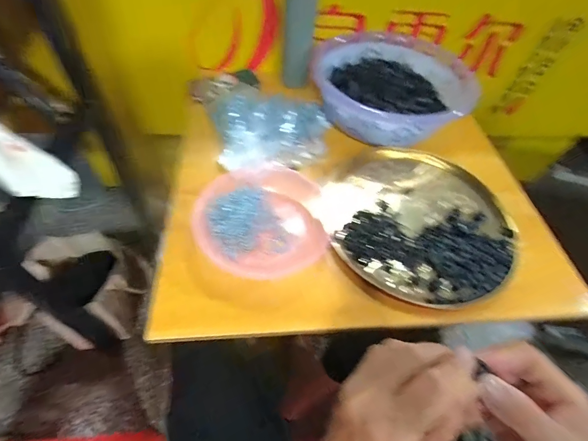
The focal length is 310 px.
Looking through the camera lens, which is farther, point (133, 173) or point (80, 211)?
point (80, 211)

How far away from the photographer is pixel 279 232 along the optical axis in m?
0.459

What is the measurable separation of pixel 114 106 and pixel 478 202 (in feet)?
2.672

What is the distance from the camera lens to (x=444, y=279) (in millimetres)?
435

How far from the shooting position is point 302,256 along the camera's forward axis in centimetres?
44.1

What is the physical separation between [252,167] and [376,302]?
0.918 ft

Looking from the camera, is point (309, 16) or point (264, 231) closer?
point (264, 231)

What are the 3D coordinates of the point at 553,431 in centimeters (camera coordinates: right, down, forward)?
(15.6, 12.7, 18.8)

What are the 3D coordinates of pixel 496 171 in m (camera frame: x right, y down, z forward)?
(0.378, -0.092, 0.583)

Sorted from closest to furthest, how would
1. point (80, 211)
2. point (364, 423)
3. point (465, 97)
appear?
point (364, 423) → point (465, 97) → point (80, 211)

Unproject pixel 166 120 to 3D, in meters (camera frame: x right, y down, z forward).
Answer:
(-0.314, -0.245, 0.770)

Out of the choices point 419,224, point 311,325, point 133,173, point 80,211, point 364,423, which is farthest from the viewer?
point 80,211

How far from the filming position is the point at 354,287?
16.68 inches

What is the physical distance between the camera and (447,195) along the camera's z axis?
532 mm

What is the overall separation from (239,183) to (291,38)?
0.352m

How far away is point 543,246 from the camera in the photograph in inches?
20.01

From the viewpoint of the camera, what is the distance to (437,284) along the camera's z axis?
0.429m

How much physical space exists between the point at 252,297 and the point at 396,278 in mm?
199

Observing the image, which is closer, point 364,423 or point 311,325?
point 364,423

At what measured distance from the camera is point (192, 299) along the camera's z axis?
407 millimetres

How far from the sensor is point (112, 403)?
760 millimetres

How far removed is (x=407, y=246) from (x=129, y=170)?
72.4 centimetres

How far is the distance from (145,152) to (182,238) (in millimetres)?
473
